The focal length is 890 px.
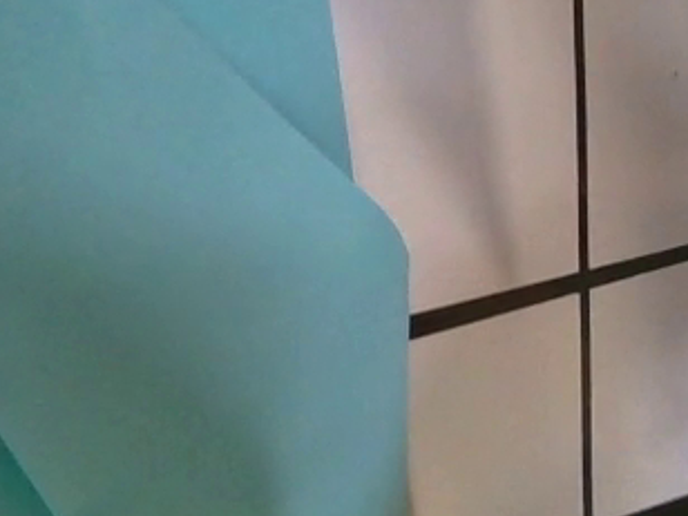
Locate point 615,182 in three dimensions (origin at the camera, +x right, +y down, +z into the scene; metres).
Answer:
(0.055, -0.015, 0.182)

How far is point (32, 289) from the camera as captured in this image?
7.3 cm

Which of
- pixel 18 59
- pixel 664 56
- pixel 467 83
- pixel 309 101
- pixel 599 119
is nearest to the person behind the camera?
pixel 18 59

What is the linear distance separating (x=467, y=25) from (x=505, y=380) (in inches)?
2.38

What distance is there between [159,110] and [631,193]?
132 millimetres

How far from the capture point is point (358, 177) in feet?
0.41

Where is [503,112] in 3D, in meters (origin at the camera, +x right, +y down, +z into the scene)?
(0.027, -0.025, 0.151)

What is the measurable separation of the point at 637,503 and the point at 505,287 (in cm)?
7.5

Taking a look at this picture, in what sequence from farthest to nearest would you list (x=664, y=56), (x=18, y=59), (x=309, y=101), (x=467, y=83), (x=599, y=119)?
(x=664, y=56)
(x=599, y=119)
(x=467, y=83)
(x=309, y=101)
(x=18, y=59)

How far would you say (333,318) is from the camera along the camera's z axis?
0.09 metres

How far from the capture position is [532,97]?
0.516 feet

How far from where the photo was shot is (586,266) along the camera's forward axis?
17.5cm

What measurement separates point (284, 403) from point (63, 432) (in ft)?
0.07

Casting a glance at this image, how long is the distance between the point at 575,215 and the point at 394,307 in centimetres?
8.4

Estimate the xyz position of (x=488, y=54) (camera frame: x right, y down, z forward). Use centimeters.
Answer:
(2.4, -3.4, 14.7)

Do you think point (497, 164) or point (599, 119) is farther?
point (599, 119)

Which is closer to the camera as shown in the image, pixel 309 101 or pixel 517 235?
pixel 309 101

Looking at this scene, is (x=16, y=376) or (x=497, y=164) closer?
(x=16, y=376)

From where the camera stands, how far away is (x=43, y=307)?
7.3cm

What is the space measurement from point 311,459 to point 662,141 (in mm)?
138

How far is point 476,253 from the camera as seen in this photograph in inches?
5.77

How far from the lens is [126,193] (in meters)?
0.08

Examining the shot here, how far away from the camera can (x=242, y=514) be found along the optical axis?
0.09m
